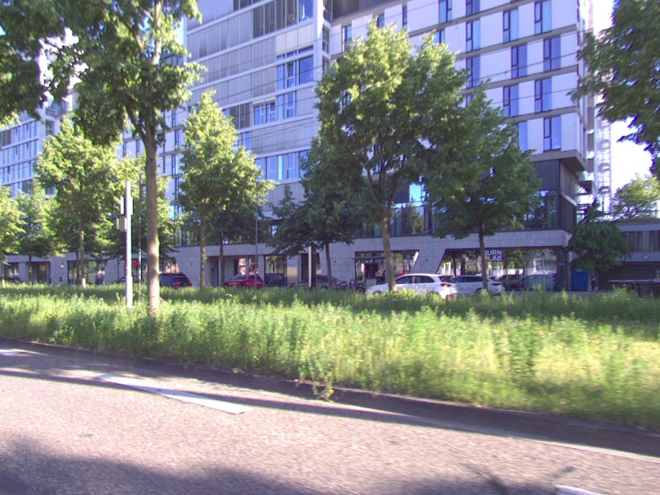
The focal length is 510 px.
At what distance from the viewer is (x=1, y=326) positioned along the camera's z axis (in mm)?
10435

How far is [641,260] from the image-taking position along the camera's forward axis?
45.8 meters

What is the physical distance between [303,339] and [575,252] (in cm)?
3808

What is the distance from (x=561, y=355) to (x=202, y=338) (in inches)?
194

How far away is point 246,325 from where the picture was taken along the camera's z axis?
7530 mm

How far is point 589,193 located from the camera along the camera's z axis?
1721 inches

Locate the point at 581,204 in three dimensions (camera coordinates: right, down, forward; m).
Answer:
(20.34, -3.33, 43.94)

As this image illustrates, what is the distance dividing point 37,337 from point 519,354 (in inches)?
329

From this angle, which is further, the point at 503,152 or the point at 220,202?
the point at 503,152

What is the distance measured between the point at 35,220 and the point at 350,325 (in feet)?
184

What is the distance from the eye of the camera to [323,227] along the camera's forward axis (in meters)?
31.8

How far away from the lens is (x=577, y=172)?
147 feet

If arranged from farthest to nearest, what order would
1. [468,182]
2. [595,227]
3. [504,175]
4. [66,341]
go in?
[595,227] → [504,175] → [468,182] → [66,341]

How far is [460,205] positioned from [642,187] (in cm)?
2940

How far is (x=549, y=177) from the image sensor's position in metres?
40.1

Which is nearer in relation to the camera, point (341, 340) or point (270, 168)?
point (341, 340)

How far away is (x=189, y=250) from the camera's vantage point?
59.6m

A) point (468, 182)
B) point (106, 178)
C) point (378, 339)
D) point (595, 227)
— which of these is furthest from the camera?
point (595, 227)

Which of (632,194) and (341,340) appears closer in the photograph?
(341,340)

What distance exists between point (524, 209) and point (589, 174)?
73.4 ft

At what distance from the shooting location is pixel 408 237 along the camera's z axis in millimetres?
45866

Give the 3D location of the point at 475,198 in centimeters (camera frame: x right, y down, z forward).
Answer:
(798, -262, 2926)

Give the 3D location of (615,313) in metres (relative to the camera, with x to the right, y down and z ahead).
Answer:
(7.06, 1.62, 13.37)
